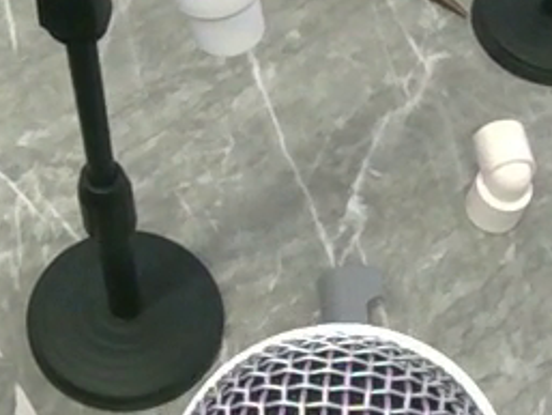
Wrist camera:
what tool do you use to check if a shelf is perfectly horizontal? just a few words a spirit level
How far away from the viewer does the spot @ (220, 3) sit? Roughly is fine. 304 mm
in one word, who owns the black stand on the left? unknown
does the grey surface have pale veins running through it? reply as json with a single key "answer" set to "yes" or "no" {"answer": "yes"}
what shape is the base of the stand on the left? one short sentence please it's a flat round disc.
